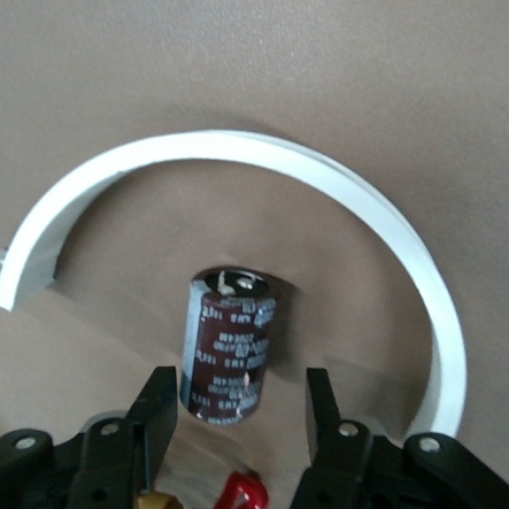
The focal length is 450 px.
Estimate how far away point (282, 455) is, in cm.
18.2
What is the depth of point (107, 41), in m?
0.148
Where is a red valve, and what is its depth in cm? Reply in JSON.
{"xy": [246, 486], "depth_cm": 16.7}
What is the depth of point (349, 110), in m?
0.140
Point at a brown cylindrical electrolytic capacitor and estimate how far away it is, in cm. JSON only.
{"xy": [233, 301], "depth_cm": 13.7}
